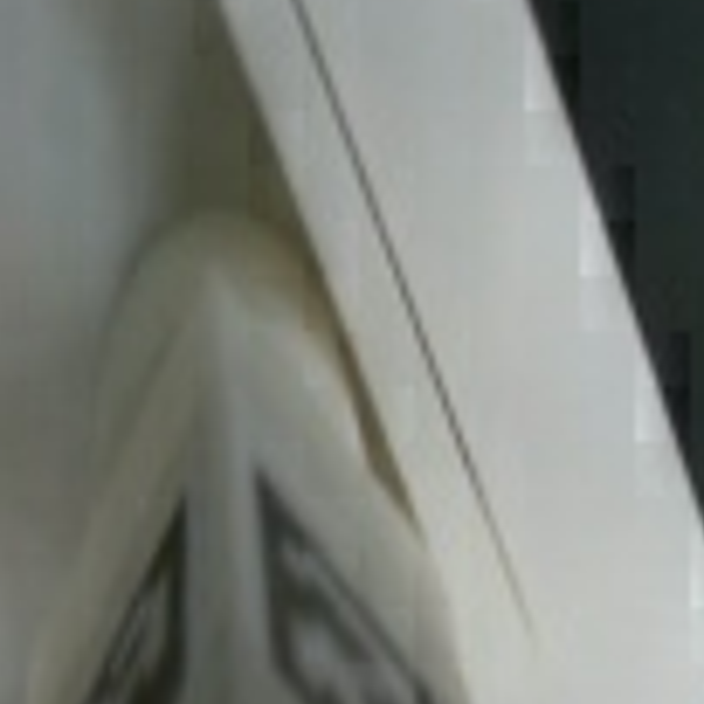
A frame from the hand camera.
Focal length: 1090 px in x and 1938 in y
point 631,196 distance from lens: 6 in
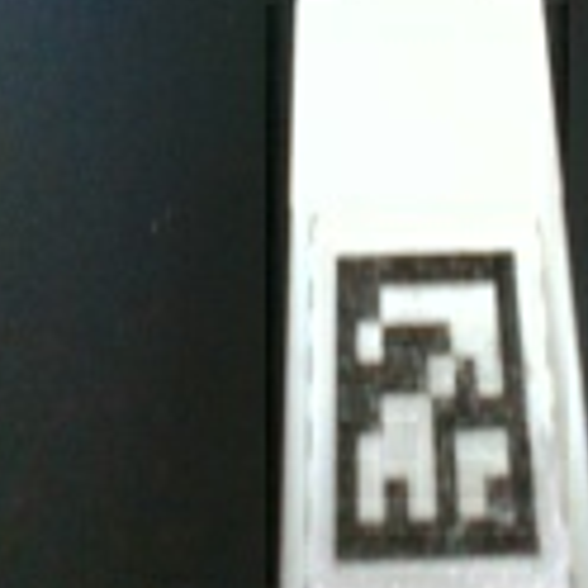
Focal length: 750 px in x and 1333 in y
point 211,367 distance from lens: 5 in
